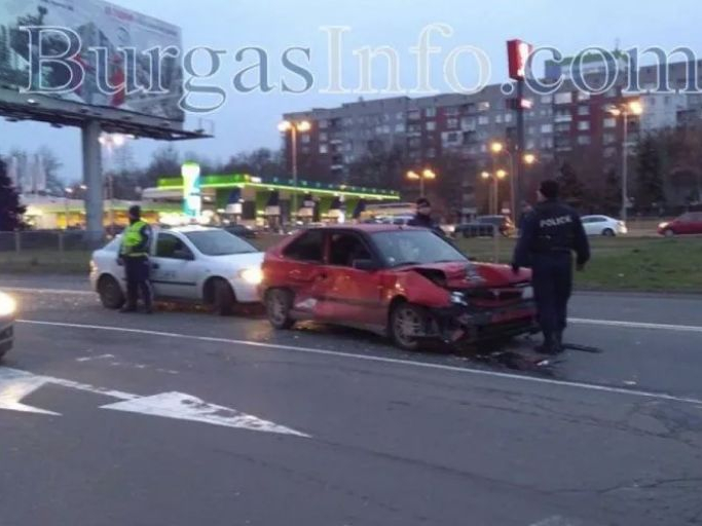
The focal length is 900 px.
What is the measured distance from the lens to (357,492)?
17.4ft

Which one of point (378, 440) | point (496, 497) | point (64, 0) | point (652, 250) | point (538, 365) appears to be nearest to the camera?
point (496, 497)

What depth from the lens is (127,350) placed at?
10680 mm

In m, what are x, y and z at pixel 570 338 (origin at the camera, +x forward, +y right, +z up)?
(10.97, 2.67, -0.92)

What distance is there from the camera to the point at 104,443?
646 centimetres

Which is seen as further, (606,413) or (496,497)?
(606,413)

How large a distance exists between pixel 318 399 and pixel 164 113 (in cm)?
5024

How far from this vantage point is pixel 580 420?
22.6 feet

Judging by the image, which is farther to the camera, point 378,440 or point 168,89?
point 168,89

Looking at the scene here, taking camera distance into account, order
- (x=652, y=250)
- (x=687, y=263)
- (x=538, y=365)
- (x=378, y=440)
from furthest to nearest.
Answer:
(x=652, y=250)
(x=687, y=263)
(x=538, y=365)
(x=378, y=440)

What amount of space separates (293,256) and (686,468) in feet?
23.5

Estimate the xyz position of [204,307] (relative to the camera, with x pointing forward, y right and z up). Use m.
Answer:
(15.04, -2.44, -0.74)

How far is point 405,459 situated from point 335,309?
5.27 meters

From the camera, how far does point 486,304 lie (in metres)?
9.74

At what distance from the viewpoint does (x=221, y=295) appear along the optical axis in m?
14.0

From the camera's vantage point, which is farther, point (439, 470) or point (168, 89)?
point (168, 89)

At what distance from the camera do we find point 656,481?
544 cm

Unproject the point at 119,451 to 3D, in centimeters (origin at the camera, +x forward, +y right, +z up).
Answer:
(625, -160, -130)

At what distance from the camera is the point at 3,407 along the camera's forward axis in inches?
303

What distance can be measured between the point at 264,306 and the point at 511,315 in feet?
15.4

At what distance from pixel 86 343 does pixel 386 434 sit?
233 inches

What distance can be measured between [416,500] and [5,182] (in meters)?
64.1

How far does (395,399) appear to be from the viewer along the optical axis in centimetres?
777
